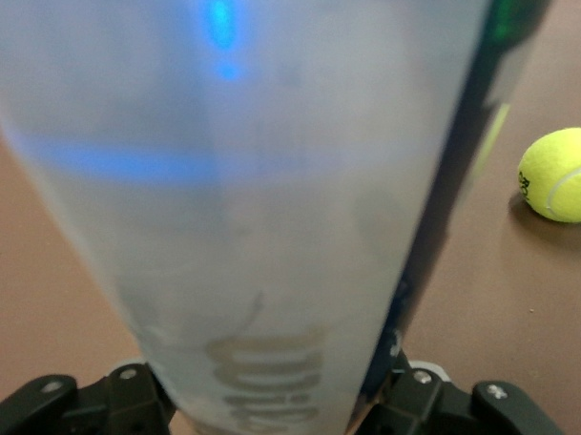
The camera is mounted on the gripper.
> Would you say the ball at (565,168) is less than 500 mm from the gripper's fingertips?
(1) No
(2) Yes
(2) Yes
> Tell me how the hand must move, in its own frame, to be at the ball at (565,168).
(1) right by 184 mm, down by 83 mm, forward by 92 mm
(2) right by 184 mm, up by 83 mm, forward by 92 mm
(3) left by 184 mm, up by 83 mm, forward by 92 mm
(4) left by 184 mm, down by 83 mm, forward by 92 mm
(2) right by 184 mm, up by 83 mm, forward by 92 mm
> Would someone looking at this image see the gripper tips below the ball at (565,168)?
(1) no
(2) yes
(2) yes
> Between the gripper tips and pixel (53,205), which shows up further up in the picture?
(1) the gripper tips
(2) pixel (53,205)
(2) pixel (53,205)
